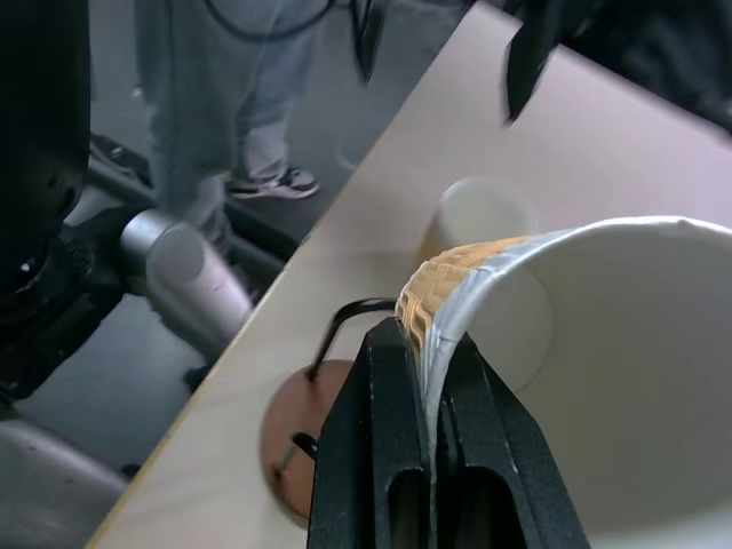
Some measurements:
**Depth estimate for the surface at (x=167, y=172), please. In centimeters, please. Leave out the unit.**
89.7

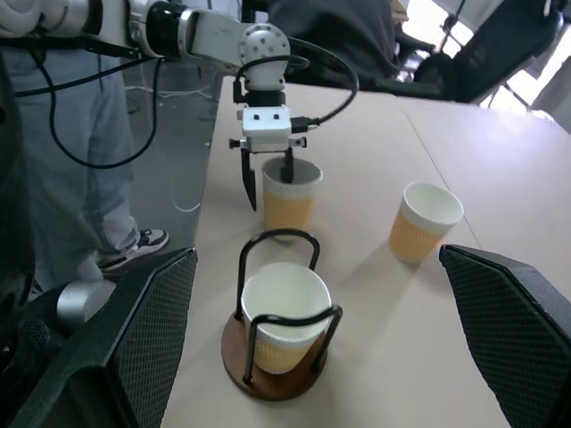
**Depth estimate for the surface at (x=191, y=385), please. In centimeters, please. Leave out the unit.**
31.7

